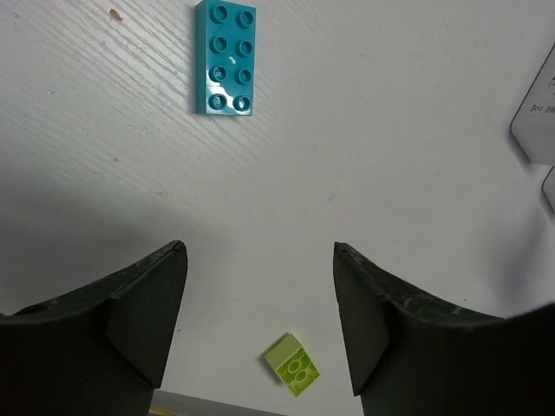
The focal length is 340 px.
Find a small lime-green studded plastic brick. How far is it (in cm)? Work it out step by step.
Pixel: (288, 357)
Edge pixels: (279, 375), (306, 354)
Size in the image = sqrt((306 - 279)^2 + (375 - 354)^2) = 34 px
Real size ≈ 3.0 cm
Depth = focal length * real size / size in the image = 340 * 3.0 / 34 = 30.0 cm
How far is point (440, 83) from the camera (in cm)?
32.1
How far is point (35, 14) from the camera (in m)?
0.169
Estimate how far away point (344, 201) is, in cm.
30.1
